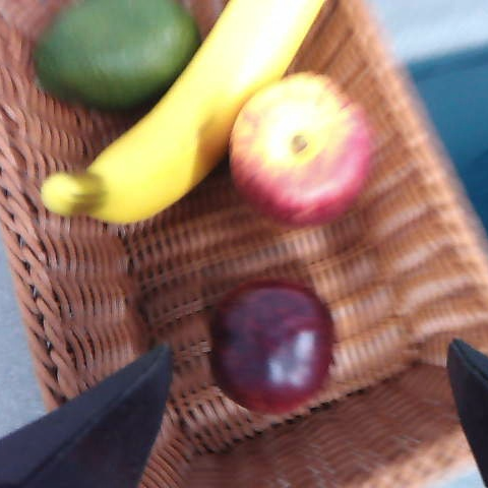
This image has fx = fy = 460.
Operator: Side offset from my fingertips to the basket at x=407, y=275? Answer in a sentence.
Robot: The side-to-side move that centers the gripper on the basket is 2.0 inches to the right.
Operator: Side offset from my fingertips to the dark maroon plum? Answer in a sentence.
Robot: The side-to-side move that centers the gripper on the dark maroon plum is 0.7 inches to the left.
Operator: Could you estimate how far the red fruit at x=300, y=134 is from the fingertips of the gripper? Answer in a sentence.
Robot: From the fingertips, the distance to the red fruit at x=300, y=134 comes to 4.8 inches.
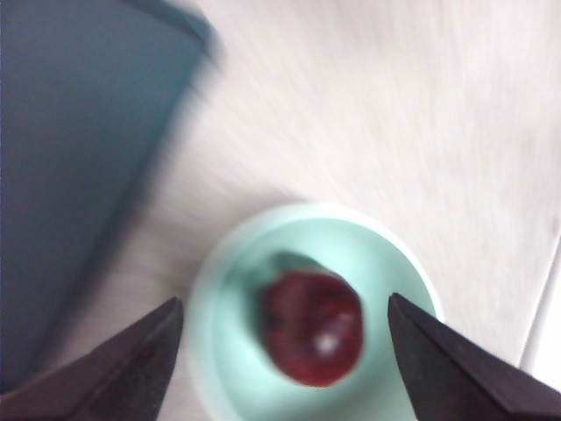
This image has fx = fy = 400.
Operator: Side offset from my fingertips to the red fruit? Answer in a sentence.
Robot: The side-to-side move that centers the gripper on the red fruit is 0.4 inches to the right.
